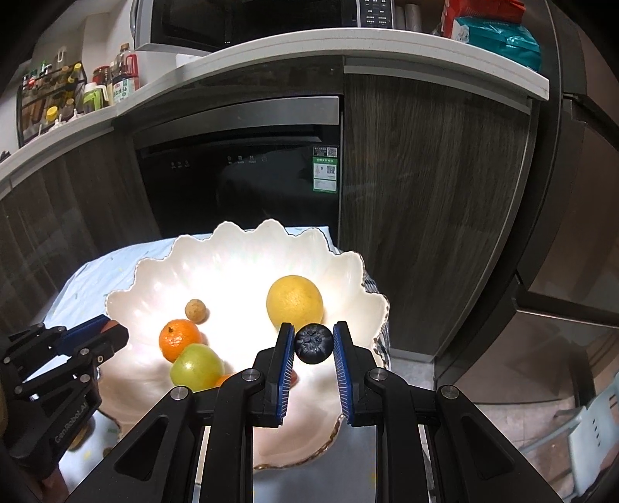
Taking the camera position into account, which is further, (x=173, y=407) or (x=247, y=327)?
(x=247, y=327)

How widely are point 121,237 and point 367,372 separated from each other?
780 mm

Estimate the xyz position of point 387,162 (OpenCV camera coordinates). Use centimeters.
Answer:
(12.1, -16.9, 34.8)

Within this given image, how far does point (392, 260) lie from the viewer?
463 mm

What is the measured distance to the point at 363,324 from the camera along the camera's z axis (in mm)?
189

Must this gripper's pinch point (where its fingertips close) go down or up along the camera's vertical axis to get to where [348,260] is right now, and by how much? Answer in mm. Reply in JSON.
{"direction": "up", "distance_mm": 42}

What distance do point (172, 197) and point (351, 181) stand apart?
18.84 inches

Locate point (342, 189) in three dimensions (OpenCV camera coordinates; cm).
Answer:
(5.2, -13.6, 40.6)

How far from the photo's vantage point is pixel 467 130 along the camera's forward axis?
26.4 centimetres

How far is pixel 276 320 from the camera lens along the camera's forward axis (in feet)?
0.70

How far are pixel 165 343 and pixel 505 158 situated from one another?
51.7cm

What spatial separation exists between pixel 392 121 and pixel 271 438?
415 mm

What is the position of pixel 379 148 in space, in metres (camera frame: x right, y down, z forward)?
(0.106, -0.189, 0.339)

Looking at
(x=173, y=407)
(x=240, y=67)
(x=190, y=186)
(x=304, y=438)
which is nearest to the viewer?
(x=173, y=407)

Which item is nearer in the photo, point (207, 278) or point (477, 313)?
point (207, 278)

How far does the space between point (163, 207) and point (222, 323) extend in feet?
1.77

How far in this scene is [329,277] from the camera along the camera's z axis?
244mm

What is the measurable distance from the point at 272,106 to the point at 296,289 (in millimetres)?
326

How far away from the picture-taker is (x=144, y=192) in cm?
57.3

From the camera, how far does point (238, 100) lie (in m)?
0.35

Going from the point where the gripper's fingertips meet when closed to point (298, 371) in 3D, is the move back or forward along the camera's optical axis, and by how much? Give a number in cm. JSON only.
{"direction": "forward", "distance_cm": 7.1}

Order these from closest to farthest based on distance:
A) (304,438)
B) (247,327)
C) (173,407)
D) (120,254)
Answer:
(173,407) → (304,438) → (247,327) → (120,254)

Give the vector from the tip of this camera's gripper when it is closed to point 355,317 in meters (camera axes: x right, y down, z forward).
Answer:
(0.036, 0.008, 0.076)

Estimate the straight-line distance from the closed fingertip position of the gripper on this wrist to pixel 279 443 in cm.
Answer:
9.3

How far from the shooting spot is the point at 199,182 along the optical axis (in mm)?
491

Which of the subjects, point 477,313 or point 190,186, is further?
point 190,186

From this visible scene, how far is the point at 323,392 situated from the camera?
0.570ft
